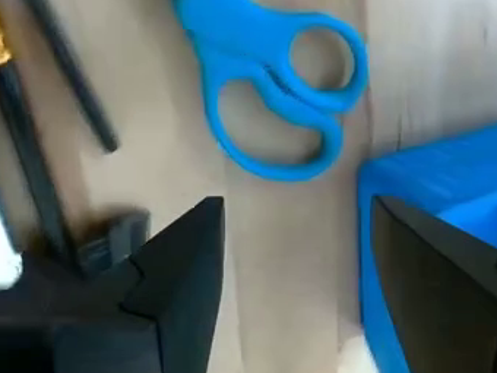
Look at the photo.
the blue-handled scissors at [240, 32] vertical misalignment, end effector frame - 0.036m up.
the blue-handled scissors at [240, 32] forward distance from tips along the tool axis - 0.046m.
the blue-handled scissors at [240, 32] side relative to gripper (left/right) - Left.
